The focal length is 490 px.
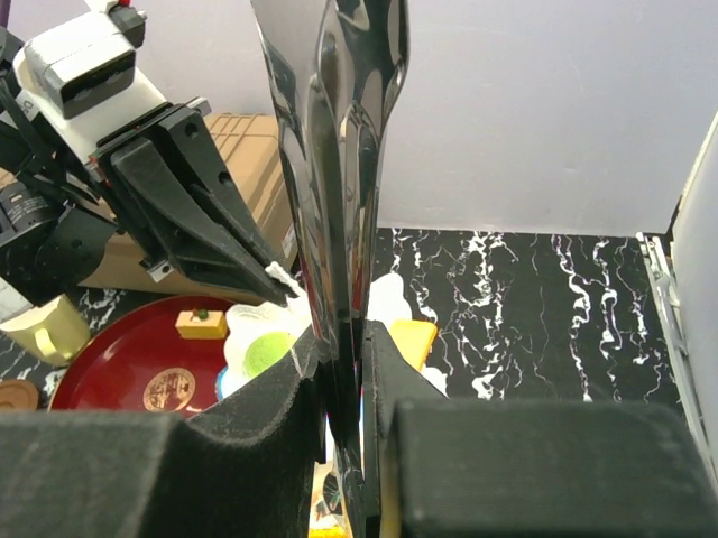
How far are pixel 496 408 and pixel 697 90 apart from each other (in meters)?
0.741

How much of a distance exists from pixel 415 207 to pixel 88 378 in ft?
1.829

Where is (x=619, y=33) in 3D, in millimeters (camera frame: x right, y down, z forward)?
(315, -285, 576)

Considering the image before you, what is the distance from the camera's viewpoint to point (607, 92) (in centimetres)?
62.7

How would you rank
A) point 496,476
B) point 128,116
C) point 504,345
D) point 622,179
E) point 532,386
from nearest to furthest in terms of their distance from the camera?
point 496,476 → point 128,116 → point 532,386 → point 504,345 → point 622,179

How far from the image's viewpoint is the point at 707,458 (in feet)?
1.775

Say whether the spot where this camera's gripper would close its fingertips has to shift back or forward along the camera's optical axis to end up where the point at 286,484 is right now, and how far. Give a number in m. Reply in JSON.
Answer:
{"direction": "back", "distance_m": 0.088}

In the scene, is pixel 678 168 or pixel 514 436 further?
pixel 678 168

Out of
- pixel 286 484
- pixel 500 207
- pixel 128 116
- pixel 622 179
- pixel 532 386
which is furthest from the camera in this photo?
pixel 500 207

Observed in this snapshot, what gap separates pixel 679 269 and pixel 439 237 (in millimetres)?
361

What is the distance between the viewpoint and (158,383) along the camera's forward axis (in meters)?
0.675

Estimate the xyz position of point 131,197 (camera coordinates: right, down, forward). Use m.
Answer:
(-0.127, -0.040, 0.275)

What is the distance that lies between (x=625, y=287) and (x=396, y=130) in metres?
0.408

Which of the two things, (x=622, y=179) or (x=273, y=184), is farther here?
(x=622, y=179)

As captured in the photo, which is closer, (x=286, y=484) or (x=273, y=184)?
(x=286, y=484)

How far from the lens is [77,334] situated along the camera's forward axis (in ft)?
2.259

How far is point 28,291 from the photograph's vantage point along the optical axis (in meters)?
0.331

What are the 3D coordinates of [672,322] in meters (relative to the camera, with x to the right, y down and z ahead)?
(0.432, 0.073, 0.653)

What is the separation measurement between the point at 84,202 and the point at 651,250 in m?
0.756

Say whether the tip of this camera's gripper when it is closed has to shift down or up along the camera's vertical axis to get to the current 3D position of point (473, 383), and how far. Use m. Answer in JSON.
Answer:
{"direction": "down", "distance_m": 0.129}

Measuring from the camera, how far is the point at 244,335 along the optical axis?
15.26 inches

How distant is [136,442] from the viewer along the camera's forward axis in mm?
32

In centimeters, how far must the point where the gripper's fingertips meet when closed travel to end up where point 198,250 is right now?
17.8

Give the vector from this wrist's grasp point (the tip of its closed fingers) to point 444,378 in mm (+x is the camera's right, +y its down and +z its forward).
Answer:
(116, 124, 482)

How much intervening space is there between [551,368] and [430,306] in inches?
7.36

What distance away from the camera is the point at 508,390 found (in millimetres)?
610

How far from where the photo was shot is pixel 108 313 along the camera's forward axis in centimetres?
77.9
